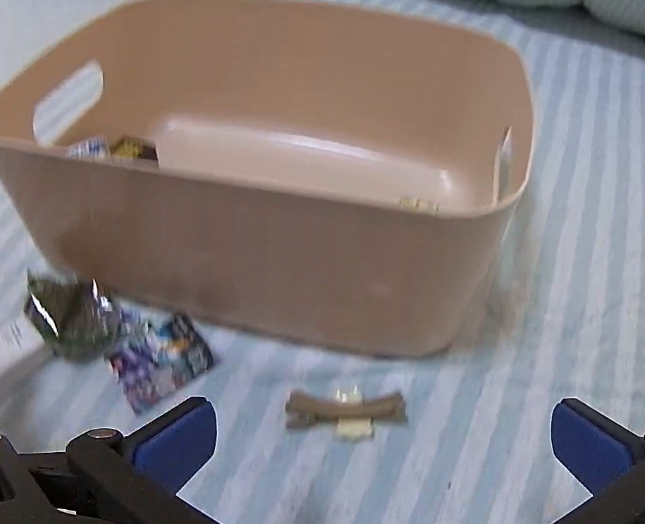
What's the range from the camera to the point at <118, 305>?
0.297 m
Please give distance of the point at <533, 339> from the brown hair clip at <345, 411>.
0.119 m
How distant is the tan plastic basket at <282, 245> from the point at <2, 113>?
0.202 m
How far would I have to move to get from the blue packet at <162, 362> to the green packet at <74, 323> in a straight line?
0.066 m
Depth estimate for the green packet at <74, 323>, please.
0.271 m
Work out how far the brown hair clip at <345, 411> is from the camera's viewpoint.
0.253 m
